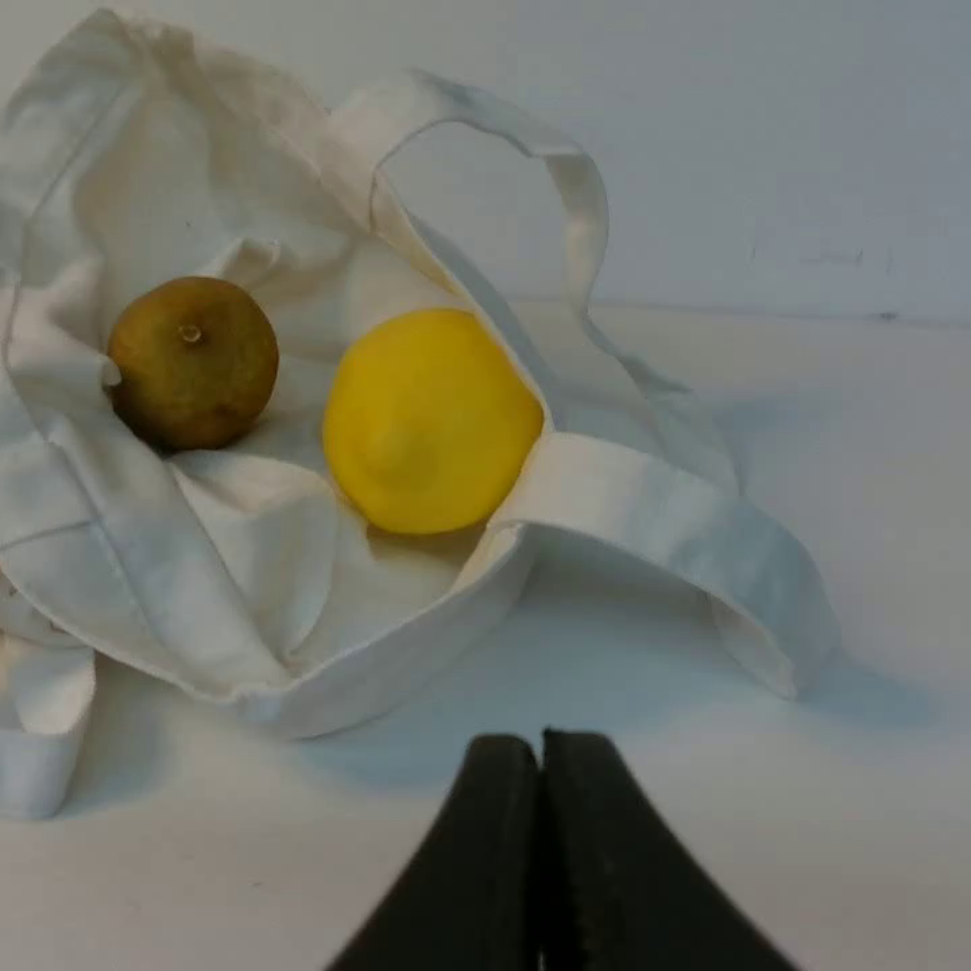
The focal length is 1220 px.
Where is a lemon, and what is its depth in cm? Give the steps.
Pixel: (429, 406)
Endpoints: (339, 483), (512, 368)
Span in the image = sqrt((512 - 339)^2 + (483 - 368)^2) = 208 px
True span ≈ 6.0 cm
Distance from the camera = focal length * true span / span in the image = 1220 * 6.0 / 208 = 35.2 cm
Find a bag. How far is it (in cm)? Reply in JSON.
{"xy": [166, 166], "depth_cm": 43.6}
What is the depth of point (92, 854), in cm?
30.5
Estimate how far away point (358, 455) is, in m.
0.345
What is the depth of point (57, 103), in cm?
39.8
